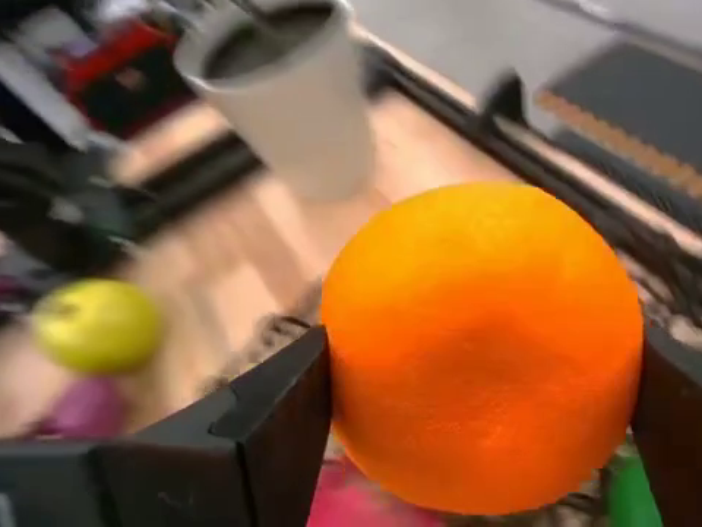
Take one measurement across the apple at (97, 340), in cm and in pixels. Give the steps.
True span ≈ 7.0 cm
Opposite edges: (97, 280), (97, 374)
Apparent span = 374 - 280 = 94 px
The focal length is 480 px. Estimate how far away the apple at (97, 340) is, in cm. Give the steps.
Distance = focal length · true span / apparent span = 480 · 7.0 / 94 = 35.7 cm
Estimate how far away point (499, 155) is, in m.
0.427
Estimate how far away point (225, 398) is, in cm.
7.0
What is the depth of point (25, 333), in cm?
43.1
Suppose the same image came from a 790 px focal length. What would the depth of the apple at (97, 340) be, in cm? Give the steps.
Distance = focal length · true span / apparent span = 790 · 7.0 / 94 = 58.8 cm
